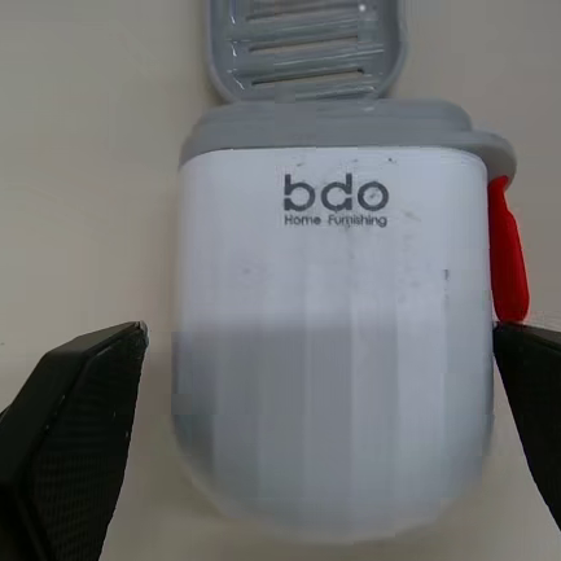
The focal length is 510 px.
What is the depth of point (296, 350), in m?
0.088
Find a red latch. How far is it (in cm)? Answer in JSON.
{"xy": [507, 267], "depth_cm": 10.5}
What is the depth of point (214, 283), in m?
0.092
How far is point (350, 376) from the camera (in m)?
0.086
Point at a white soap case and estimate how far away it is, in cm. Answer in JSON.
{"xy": [334, 363], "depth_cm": 8.7}
